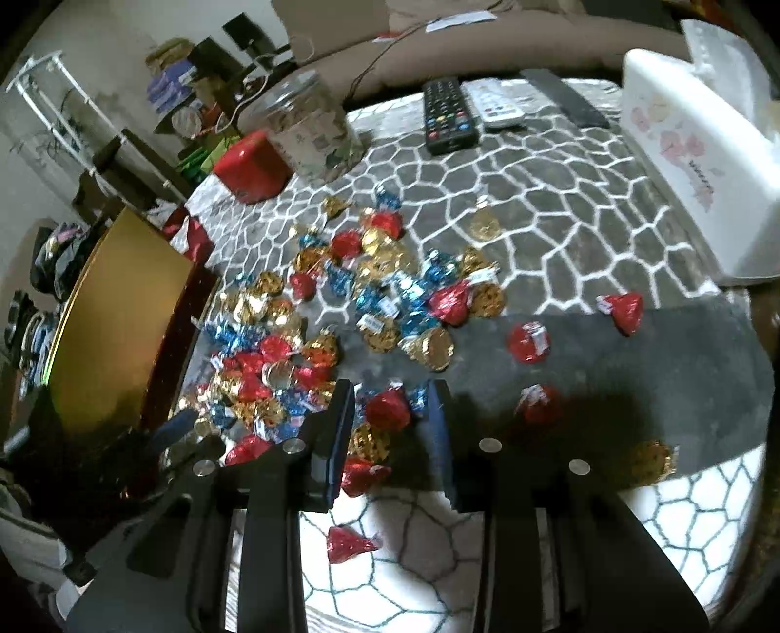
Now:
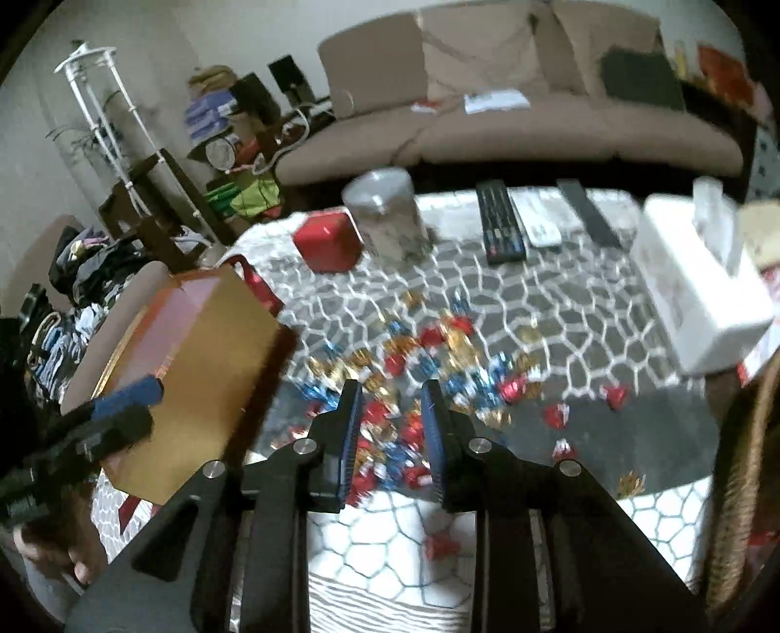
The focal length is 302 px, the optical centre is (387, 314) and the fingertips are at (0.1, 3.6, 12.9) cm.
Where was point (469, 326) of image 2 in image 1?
[396, 224]
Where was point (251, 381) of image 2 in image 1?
[161, 330]
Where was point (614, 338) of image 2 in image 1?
[614, 228]
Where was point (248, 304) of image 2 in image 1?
[151, 246]
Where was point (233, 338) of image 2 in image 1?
[134, 284]
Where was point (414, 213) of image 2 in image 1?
[336, 113]
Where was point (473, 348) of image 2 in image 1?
[396, 250]
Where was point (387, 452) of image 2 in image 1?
[283, 403]
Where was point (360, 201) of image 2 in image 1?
[266, 108]
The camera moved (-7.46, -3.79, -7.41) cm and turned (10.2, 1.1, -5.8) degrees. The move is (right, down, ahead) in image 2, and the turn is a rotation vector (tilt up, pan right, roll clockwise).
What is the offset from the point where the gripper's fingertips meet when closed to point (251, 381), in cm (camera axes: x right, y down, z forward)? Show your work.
Match in image 1: (161, 330)
Lens distortion: too large to triangulate
Depth ≈ 29.0 cm
Right of the camera ≈ -14.4 cm
Down from the camera ≈ 7.1 cm
From the fingertips = (right, down, depth) - fingertips = (-14.4, 7.1, 29.0) - (0.1, 3.6, 12.9) = (-14.5, 3.5, 16.1) cm
Is that point where the fingertips would close? no
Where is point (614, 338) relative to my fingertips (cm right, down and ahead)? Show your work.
Match in image 1: (614, 228)
Lens distortion: too large to triangulate
Depth ≈ 23.2 cm
Right of the camera ≈ 22.1 cm
Down from the camera ≈ 2.4 cm
From the fingertips = (right, down, depth) - fingertips = (22.1, 2.4, 23.2) - (0.1, 3.6, 12.9) = (22.0, -1.2, 10.3) cm
Is that point where the fingertips would close? no
